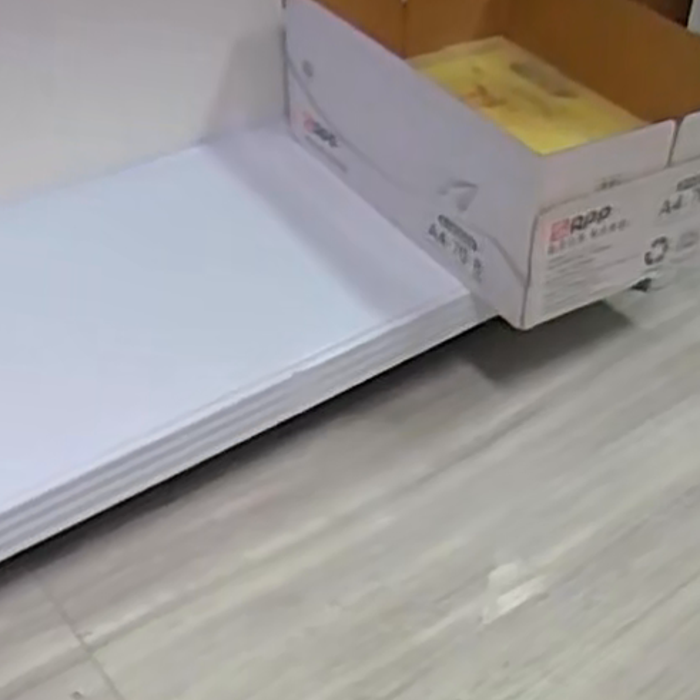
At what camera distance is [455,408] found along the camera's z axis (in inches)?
41.39

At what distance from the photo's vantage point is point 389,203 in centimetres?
111.2

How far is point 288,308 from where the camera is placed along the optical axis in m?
1.281

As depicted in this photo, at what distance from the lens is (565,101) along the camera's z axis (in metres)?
1.164

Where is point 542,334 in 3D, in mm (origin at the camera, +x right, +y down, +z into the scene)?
(218, -18, 1136)

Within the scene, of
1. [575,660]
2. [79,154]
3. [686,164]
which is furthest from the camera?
[79,154]

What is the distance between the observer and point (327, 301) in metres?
1.242

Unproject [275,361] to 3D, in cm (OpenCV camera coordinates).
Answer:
(-9.5, 1.6, 132.8)

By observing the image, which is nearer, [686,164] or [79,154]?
[686,164]

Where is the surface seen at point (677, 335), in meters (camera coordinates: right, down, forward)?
(0.376, -0.016, 1.140)

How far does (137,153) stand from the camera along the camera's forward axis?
46.04 inches

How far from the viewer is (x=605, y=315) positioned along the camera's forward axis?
3.901 feet

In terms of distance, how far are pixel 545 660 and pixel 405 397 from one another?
1.154 feet

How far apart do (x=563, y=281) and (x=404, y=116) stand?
247 millimetres

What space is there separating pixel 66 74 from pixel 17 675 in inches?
23.31

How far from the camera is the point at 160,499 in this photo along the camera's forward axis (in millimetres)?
971

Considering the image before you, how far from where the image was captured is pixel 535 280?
880 millimetres

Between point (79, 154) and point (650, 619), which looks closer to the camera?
point (650, 619)

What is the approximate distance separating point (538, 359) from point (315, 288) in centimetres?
29.7

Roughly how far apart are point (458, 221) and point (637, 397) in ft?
0.927

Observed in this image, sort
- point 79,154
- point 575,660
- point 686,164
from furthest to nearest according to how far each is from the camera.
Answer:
point 79,154
point 686,164
point 575,660

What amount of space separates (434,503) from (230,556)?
19.4 centimetres

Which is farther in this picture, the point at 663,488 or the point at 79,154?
the point at 79,154
